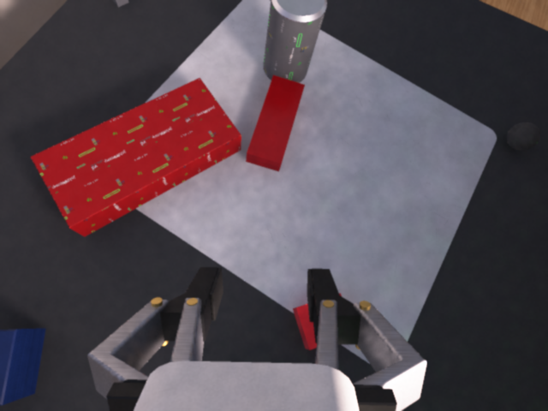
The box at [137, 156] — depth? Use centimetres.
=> Around 40.1 centimetres.
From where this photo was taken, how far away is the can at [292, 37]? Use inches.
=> I'd estimate 16.4 inches.
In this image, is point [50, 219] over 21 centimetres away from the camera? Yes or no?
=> Yes.
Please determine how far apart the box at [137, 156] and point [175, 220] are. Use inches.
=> It's about 3.5 inches.
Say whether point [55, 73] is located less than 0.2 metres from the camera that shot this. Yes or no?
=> No.
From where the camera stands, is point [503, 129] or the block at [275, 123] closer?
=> I'd say the block at [275, 123].
